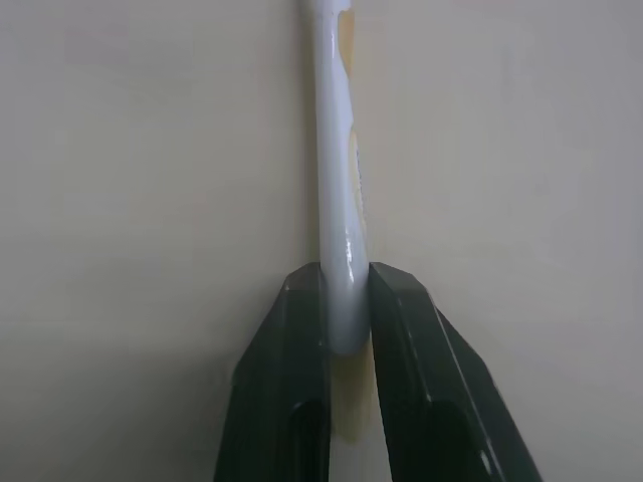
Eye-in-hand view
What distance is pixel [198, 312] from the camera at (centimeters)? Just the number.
9.6

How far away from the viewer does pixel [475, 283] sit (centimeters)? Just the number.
10.4

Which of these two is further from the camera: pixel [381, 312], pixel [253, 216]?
pixel [253, 216]

